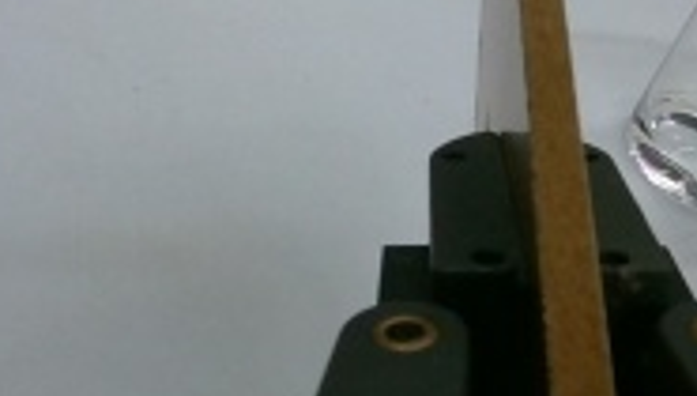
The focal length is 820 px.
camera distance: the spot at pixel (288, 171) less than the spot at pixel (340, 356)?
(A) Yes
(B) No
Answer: (B) No
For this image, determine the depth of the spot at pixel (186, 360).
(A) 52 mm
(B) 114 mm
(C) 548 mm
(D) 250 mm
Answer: (D) 250 mm
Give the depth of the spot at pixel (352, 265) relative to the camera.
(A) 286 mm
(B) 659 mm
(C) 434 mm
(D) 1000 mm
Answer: (A) 286 mm
